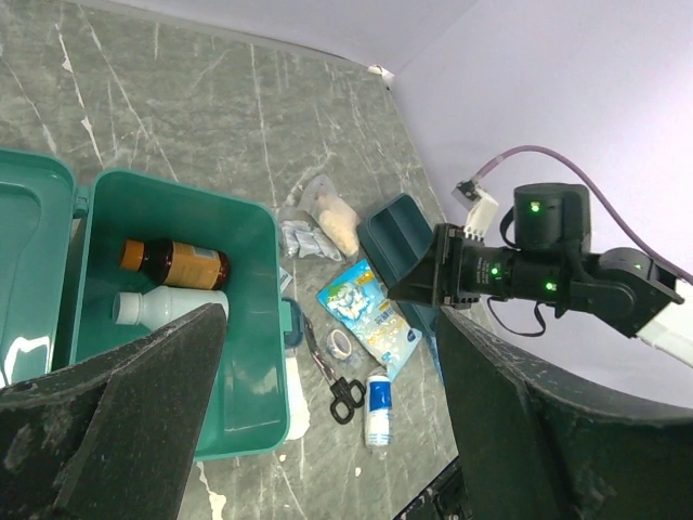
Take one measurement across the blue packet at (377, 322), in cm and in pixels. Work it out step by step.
Real size ≈ 14.7 cm
Edges: (339, 277), (407, 358)
Apparent size = √((407 − 339)² + (358 − 277)²) = 106 px
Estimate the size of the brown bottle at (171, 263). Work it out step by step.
Real size ≈ 10.1 cm
Edges: (123, 252), (227, 277)
Apparent size = √((227 − 123)² + (277 − 252)²) = 107 px
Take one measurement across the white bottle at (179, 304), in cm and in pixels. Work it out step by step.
Real size ≈ 10.3 cm
Edges: (112, 315), (226, 297)
Apparent size = √((226 − 112)² + (315 − 297)²) = 115 px
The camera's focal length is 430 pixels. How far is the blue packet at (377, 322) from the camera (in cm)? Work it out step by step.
Depth = focal length × real size ÷ apparent size = 430 × 14.7 ÷ 106 = 59.6 cm
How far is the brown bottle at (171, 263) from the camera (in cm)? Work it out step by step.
Depth = focal length × real size ÷ apparent size = 430 × 10.1 ÷ 107 = 40.6 cm
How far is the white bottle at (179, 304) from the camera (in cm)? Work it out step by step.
Depth = focal length × real size ÷ apparent size = 430 × 10.3 ÷ 115 = 38.5 cm
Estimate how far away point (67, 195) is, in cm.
30.3
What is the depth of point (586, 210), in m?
0.41
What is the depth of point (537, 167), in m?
0.77
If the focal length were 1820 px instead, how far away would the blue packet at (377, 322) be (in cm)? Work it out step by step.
Depth = focal length × real size ÷ apparent size = 1820 × 14.7 ÷ 106 = 252.4 cm
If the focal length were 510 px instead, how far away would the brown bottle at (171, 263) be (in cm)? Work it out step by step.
Depth = focal length × real size ÷ apparent size = 510 × 10.1 ÷ 107 = 48.1 cm
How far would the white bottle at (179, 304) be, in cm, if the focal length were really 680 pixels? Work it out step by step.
Depth = focal length × real size ÷ apparent size = 680 × 10.3 ÷ 115 = 60.9 cm
